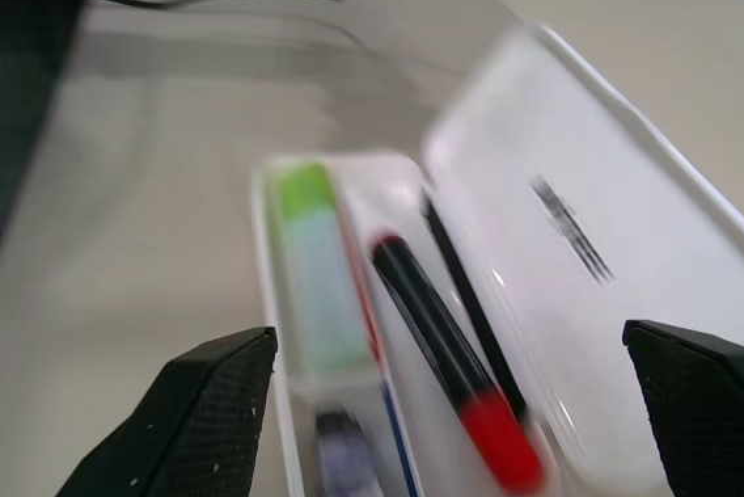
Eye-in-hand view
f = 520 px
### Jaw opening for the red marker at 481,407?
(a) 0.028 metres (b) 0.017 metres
b

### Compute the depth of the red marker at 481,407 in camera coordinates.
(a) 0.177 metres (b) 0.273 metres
a

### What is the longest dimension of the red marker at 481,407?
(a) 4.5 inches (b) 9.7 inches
a

